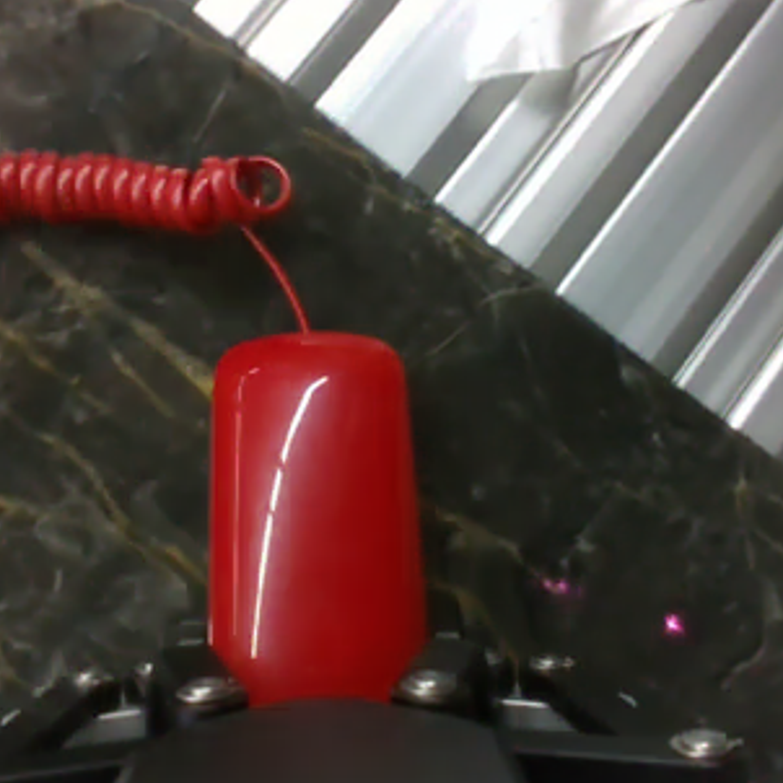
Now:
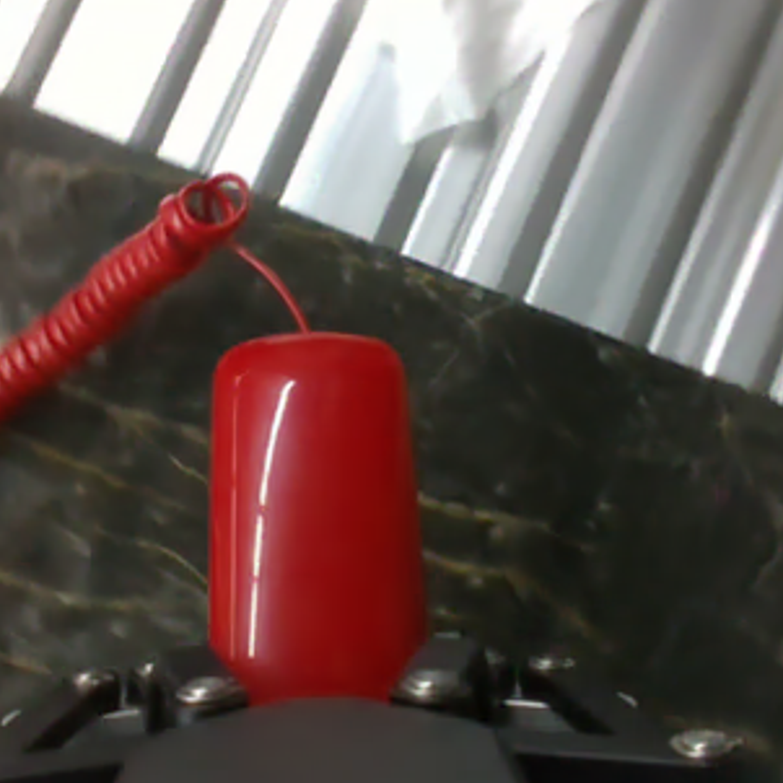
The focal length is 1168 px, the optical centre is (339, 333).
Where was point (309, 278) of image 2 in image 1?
[327, 194]
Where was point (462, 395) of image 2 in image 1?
[460, 373]
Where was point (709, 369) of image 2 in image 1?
[736, 422]
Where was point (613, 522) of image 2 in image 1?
[589, 562]
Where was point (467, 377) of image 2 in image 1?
[471, 355]
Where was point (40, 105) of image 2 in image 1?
out of view
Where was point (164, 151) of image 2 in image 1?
[203, 8]
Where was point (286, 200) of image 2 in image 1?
[324, 104]
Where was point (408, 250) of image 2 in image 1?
[444, 196]
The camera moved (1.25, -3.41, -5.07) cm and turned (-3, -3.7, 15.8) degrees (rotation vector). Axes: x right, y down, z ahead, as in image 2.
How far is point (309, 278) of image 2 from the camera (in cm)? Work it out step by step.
In image 1: (327, 194)
Lens distortion: small
Without the rotation = (327, 194) rotated by (3, 3.7, -15.8) degrees = (356, 130)
Parallax in y = 130 - 278 = -148 px
Pixels from centre = 130 - 333 = -203 px
Depth = (focal length * move down - pixels from centre * move ahead) / parallax = (1168 * (-3.41) - (-203) * (-5.07)) / (-148) = (-3982.88 - 1029.21) / (-148) = -5012.09 / (-148) = 33.9 cm
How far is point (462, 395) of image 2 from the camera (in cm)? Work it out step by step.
In image 1: (460, 373)
Lens distortion: small
Without the rotation = (460, 373) rotated by (3, 3.7, -15.8) degrees = (534, 267)
Parallax in y = 267 - 395 = -128 px
Pixels from centre = 267 - 333 = -66 px
Depth = (focal length * move down - pixels from centre * move ahead) / parallax = (1168 * (-3.41) - (-66) * (-5.07)) / (-128) = (-3982.88 - 334.62) / (-128) = -4317.5 / (-128) = 33.7 cm
